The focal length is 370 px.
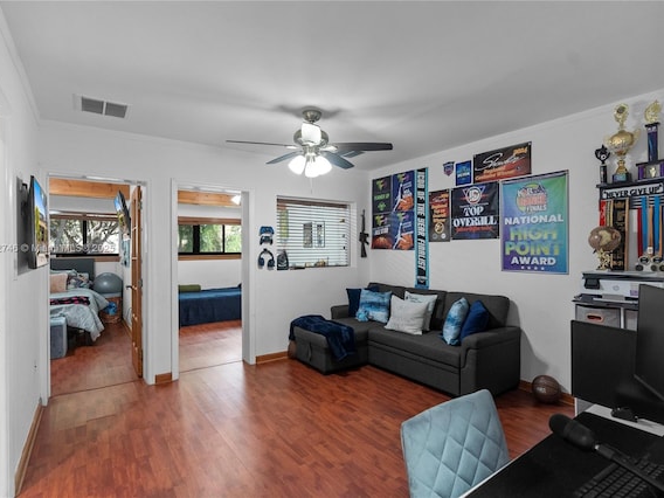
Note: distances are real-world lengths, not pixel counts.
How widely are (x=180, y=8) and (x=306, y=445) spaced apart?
272 centimetres

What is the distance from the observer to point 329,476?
225cm

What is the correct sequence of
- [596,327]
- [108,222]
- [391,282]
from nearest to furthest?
[596,327] → [391,282] → [108,222]

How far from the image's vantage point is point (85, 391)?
12.1ft

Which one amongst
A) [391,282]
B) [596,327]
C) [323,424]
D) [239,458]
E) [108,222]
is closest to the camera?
[596,327]

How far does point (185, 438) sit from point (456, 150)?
3.84 metres

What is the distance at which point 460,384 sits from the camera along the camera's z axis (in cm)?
329

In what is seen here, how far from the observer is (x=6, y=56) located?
6.66ft

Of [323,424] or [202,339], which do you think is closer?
[323,424]

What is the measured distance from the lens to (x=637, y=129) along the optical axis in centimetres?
284

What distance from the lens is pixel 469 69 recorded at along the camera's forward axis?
2424mm

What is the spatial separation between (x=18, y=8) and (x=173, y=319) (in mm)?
2873

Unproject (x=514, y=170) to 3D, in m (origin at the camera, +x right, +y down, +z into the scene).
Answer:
(1.83, -0.79, 3.69)

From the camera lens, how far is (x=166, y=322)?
12.9 feet

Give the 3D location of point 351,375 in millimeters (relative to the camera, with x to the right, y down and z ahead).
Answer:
(211, 1365, 4004)

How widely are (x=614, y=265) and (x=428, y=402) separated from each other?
1896 mm

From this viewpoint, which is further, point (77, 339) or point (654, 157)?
point (77, 339)

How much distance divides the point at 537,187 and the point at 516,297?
3.59ft

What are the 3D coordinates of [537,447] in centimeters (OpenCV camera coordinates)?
(68, 65, 121)

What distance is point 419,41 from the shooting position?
210cm

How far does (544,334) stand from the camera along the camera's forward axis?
347cm

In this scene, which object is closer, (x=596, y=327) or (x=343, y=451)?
(x=596, y=327)

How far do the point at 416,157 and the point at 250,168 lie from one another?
206 cm
